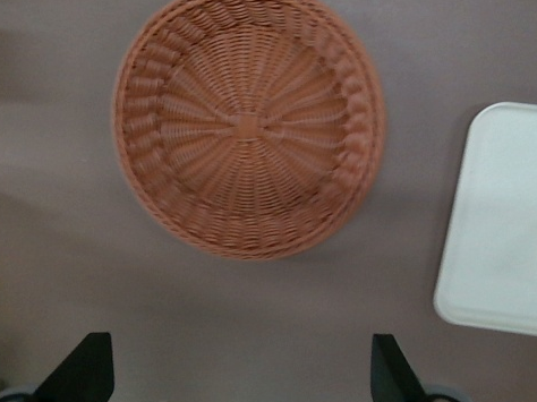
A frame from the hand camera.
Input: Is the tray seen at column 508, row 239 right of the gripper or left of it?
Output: Right.
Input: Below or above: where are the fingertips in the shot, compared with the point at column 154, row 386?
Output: Above.
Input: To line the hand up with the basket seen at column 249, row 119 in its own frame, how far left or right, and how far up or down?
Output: Left 2 centimeters; up 8 centimeters.
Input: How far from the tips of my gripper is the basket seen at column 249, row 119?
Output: 37 centimeters.
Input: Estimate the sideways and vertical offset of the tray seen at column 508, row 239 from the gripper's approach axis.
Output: Right 28 centimeters; down 5 centimeters.
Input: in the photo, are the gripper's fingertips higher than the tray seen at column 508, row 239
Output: No.
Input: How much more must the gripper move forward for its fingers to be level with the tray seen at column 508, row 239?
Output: 34 centimeters.
